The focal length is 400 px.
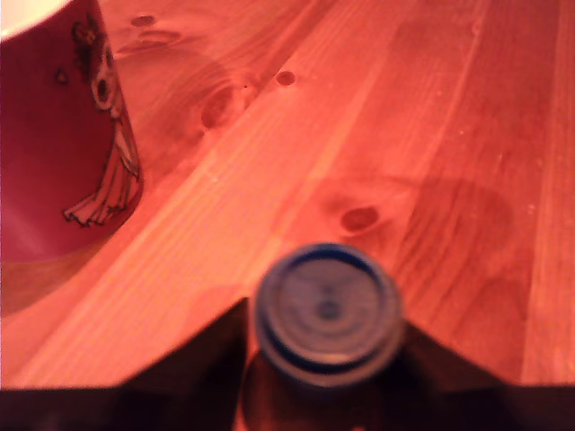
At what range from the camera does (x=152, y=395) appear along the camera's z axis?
0.064 metres

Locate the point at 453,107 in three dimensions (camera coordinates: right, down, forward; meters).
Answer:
(0.083, -0.057, 0.206)

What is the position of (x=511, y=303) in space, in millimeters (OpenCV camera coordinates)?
(76, 29, 139)

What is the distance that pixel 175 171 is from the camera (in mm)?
176

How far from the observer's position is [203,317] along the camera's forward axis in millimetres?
134

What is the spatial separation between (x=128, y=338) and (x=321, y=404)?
6.3 centimetres

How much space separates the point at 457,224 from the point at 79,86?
13.8cm

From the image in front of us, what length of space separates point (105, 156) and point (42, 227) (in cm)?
3.0

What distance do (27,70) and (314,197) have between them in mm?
105

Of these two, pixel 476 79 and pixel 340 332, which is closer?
pixel 340 332

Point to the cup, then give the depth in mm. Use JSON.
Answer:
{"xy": [63, 135], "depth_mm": 114}

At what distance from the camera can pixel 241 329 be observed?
0.360ft

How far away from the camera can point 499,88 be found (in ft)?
0.712

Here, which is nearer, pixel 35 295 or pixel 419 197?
pixel 35 295

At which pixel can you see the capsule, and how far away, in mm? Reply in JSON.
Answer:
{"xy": [326, 312], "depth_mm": 93}

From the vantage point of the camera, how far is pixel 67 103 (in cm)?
11.0

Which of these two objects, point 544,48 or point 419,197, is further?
point 544,48

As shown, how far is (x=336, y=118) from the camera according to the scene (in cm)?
20.0

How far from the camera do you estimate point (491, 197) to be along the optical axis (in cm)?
16.9
